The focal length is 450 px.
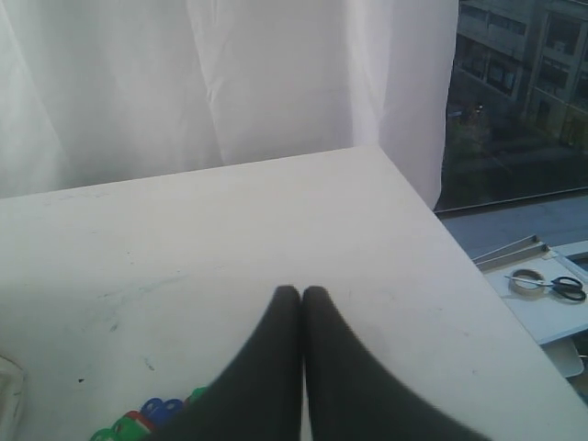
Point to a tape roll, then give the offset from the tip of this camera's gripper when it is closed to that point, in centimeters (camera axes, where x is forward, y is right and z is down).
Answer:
[525,278], offset (124.1, 69.3, 19.7)

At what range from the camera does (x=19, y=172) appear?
2.453 feet

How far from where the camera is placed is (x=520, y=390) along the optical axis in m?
0.369

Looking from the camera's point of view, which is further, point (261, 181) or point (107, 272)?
point (261, 181)

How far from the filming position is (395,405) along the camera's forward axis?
0.067 metres

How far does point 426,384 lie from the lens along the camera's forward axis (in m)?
0.380

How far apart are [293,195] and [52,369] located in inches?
14.10

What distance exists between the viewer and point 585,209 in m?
1.732

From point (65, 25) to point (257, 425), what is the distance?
0.704 metres

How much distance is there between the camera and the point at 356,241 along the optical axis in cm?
54.7

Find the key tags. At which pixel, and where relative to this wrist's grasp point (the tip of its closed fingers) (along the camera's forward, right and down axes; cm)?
(152, 414), offset (24.7, -11.5, 13.8)

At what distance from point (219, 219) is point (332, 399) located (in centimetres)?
55.3

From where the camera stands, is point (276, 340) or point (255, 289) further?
point (255, 289)

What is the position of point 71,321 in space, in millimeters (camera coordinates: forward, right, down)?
(473, -229, 124)

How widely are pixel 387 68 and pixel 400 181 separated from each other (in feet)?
0.669

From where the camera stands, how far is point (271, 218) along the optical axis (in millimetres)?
602

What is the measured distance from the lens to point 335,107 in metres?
0.796

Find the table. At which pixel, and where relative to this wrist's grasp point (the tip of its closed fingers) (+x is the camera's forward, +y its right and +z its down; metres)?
[231,229], offset (0.469, -0.082, 0.002)

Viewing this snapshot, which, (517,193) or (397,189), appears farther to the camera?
(517,193)

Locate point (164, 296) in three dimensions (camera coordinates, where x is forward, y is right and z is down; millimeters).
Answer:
(493, -139, 103)
